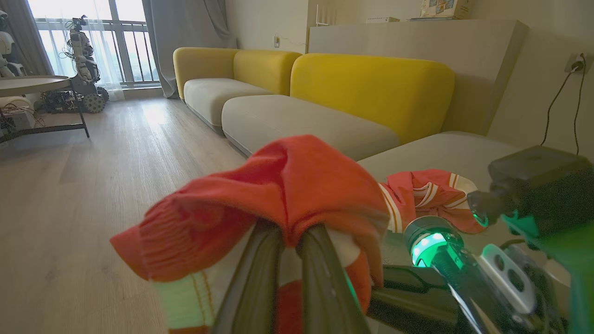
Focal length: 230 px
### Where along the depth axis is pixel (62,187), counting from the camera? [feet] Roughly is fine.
4 feet

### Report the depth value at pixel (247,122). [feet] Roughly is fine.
4 feet

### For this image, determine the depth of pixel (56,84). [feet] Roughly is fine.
5 feet

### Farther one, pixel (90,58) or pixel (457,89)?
pixel (90,58)

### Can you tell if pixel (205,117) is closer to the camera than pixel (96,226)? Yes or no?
no

